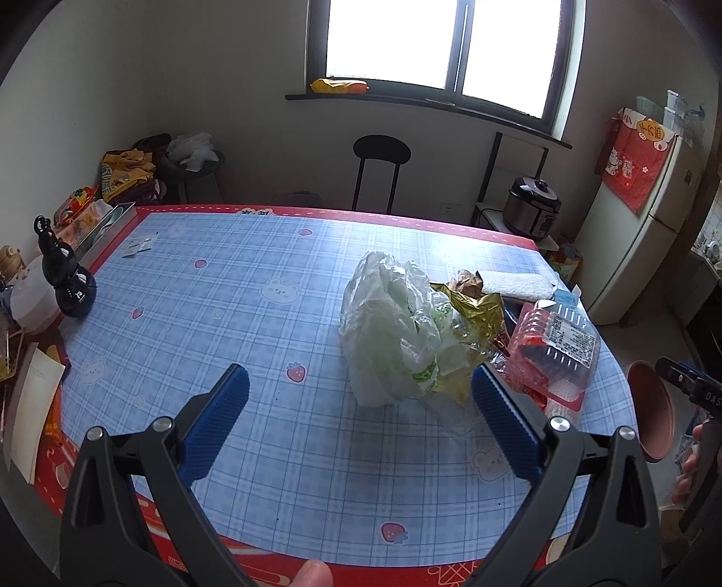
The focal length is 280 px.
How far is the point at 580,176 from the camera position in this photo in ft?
4.162

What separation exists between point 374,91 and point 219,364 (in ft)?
4.379

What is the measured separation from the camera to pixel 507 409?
0.258 feet

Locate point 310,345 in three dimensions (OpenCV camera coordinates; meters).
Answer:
(-0.072, 0.077, 0.379)

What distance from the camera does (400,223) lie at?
616 millimetres

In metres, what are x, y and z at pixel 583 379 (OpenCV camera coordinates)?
(0.280, 0.113, 0.254)

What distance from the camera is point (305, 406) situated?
31.4 centimetres

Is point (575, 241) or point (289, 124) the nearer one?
point (289, 124)

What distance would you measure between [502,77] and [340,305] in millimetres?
1562

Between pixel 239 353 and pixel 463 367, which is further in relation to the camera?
pixel 239 353

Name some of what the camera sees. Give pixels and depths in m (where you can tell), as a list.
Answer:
- clear tray [557,348]
- crumpled white plastic bag [391,334]: 0.253 m
- desk [226,316]: 0.400 m

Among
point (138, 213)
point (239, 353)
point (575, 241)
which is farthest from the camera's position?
point (575, 241)

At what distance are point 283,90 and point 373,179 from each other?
645 millimetres

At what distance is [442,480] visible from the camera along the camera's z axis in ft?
0.834

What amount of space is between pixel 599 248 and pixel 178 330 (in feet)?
6.531

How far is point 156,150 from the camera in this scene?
0.856 m

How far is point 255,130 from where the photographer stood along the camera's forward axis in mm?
1100

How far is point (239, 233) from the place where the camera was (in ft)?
1.818
